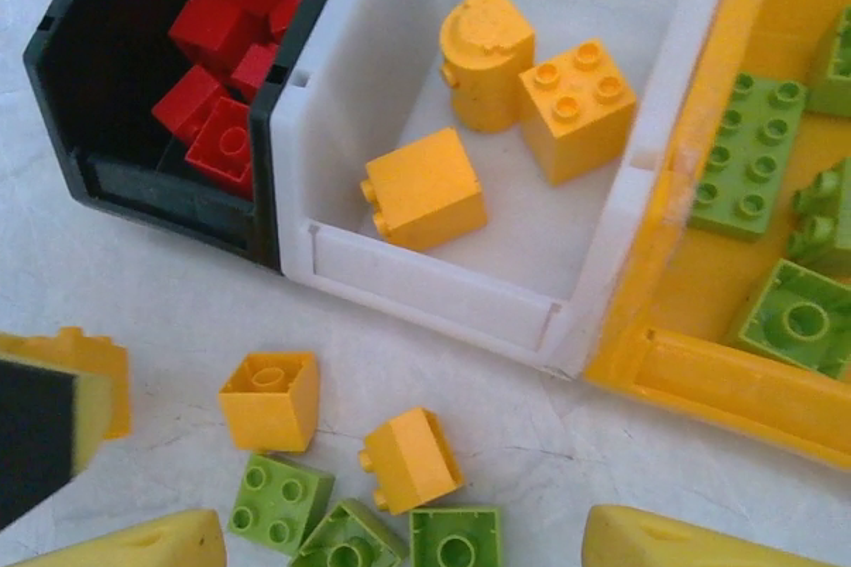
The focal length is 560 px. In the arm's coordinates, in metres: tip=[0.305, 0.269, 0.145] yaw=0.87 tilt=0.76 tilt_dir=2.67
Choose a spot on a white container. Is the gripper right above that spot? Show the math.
White container: at (338, 127)
Where the gripper would land: (467, 510)
Error right in the picture: about -0.037 m
Error up in the picture: about 0.135 m
Picture right, in the arm's axes = (cos(yaw), sin(yaw)) = (cos(0.87), sin(0.87)) = (0.645, 0.764)
Picture up, in the arm's axes = (-sin(yaw), cos(yaw)) = (-0.764, 0.645)
Move = error right * picture right + error up * picture up = -0.037 * (0.645, 0.764) + 0.135 * (-0.764, 0.645) = (-0.127, 0.059) m
New position = tip + move = (0.305, 0.269) + (-0.127, 0.059) = (0.178, 0.328) m
Length of the move = sqrt((-0.127)^2 + 0.059^2) = 0.140 m
Lined up (within 0.02 m)? 0.140 >= 0.02, so no
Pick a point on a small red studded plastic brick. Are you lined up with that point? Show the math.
Small red studded plastic brick: at (219, 153)
Where the gripper would land: (467, 510)
Error right in the picture: about -0.096 m
Error up in the picture: about 0.146 m
Picture right, in the arm's axes = (cos(yaw), sin(yaw)) = (cos(0.87), sin(0.87)) = (0.645, 0.764)
Picture up, in the arm's axes = (-sin(yaw), cos(yaw)) = (-0.764, 0.645)
Move = error right * picture right + error up * picture up = -0.096 * (0.645, 0.764) + 0.146 * (-0.764, 0.645) = (-0.173, 0.021) m
New position = tip + move = (0.305, 0.269) + (-0.173, 0.021) = (0.132, 0.290) m
Length of the move = sqrt((-0.173)^2 + 0.021^2) = 0.174 m
Lined up (within 0.02 m)? 0.174 >= 0.02, so no
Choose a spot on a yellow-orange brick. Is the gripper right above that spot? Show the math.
Yellow-orange brick: at (576, 99)
Where the gripper would land: (467, 510)
Error right in the picture: about 0.049 m
Error up in the picture: about 0.141 m
Picture right, in the arm's axes = (cos(yaw), sin(yaw)) = (cos(0.87), sin(0.87)) = (0.645, 0.764)
Picture up, in the arm's axes = (-sin(yaw), cos(yaw)) = (-0.764, 0.645)
Move = error right * picture right + error up * picture up = 0.049 * (0.645, 0.764) + 0.141 * (-0.764, 0.645) = (-0.076, 0.128) m
New position = tip + move = (0.305, 0.269) + (-0.076, 0.128) = (0.229, 0.397) m
Length of the move = sqrt((-0.076)^2 + 0.128^2) = 0.149 m
Lined up (within 0.02 m)? 0.149 >= 0.02, so no
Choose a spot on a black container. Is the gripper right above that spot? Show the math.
Black container: at (103, 61)
Where the gripper would land: (467, 510)
Error right in the picture: about -0.148 m
Error up in the picture: about 0.191 m
Picture right, in the arm's axes = (cos(yaw), sin(yaw)) = (cos(0.87), sin(0.87)) = (0.645, 0.764)
Picture up, in the arm's axes = (-sin(yaw), cos(yaw)) = (-0.764, 0.645)
Move = error right * picture right + error up * picture up = -0.148 * (0.645, 0.764) + 0.191 * (-0.764, 0.645) = (-0.241, 0.010) m
New position = tip + move = (0.305, 0.269) + (-0.241, 0.010) = (0.064, 0.279) m
Length of the move = sqrt((-0.241)^2 + 0.010^2) = 0.241 m
Lined up (within 0.02 m)? 0.241 >= 0.02, so no
